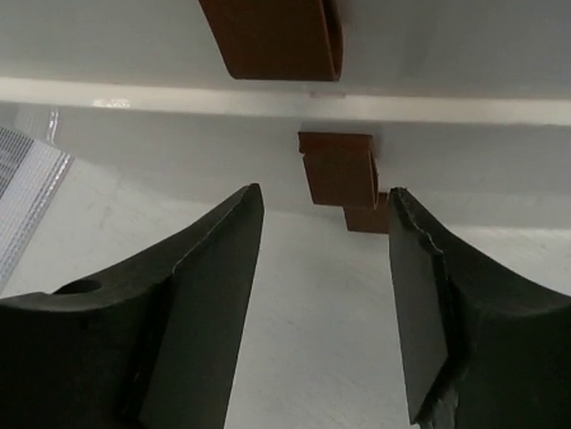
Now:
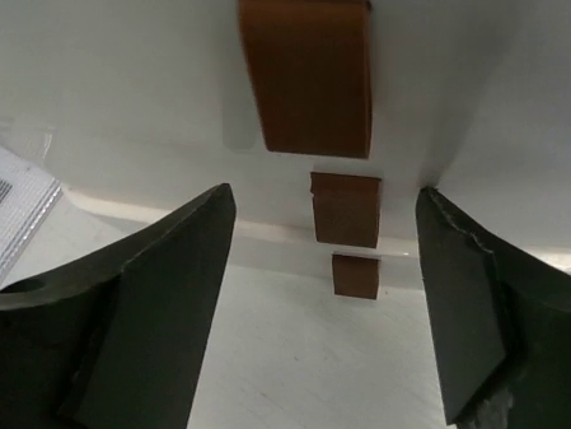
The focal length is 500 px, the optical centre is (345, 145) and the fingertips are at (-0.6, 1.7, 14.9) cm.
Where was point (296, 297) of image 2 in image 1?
[311, 234]
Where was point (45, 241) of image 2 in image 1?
[70, 191]
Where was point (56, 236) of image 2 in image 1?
[80, 184]
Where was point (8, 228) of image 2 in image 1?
[34, 180]
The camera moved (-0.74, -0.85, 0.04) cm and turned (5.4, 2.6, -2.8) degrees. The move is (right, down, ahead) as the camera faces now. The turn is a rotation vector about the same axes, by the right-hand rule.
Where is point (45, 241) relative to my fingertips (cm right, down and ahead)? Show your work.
In image 1: (70, 191)
Lens distortion: small
Without the rotation = (70, 191) rotated by (-5.4, -2.6, 2.8) degrees = (33, 226)
Disparity in y = 226 - 241 = -15 px
Pixels from centre = 226 - 145 = 81 px
Depth = (focal length × move down - pixels from centre × move ahead) / disparity = (500 × (-0.85) - 81 × 0.04) / (-15) = (-425 - 3.24) / (-15) = -428.24 / (-15) = 28.5 cm
Right of the camera ≈ -17.3 cm
Down from the camera ≈ 5.5 cm
Offset = (right, down, depth) - fingertips = (-17.3, 5.5, 28.5) - (-0.6, 1.7, 14.9) = (-16.7, 3.8, 13.6) cm
Would the fingertips close on that exact spot? no
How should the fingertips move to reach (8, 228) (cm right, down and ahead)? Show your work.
In image 1: (34, 180)
Lens distortion: small
Without the rotation = (34, 180) rotated by (-5.4, -2.6, 2.8) degrees = (-4, 213)
Disparity in y = 213 - 228 = -15 px
Pixels from centre = 213 - 145 = 68 px
Depth = (focal length × move down - pixels from centre × move ahead) / disparity = (500 × (-0.85) - 68 × 0.04) / (-15) = (-425 - 2.72) / (-15) = -427.72 / (-15) = 28.5 cm
Right of the camera ≈ -19.5 cm
Down from the camera ≈ 4.8 cm
Offset = (right, down, depth) - fingertips = (-19.5, 4.8, 28.5) - (-0.6, 1.7, 14.9) = (-18.9, 3.1, 13.6) cm
Would the fingertips close on that exact spot? no
